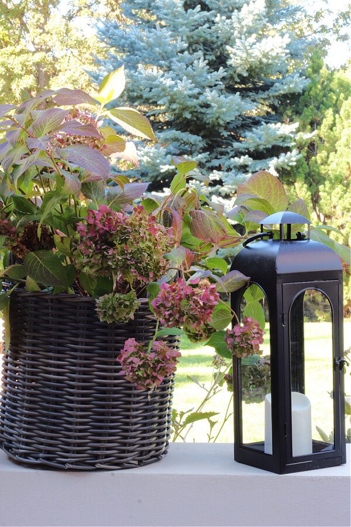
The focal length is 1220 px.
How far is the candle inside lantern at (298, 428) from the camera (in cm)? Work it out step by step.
Opposite edges: (294, 391), (294, 457)
Real size ≈ 10.3 cm
Apparent size = 457 − 391 = 66 px
Depth = focal length × real size ÷ apparent size = 1220 × 10.3 ÷ 66 = 190.4 cm
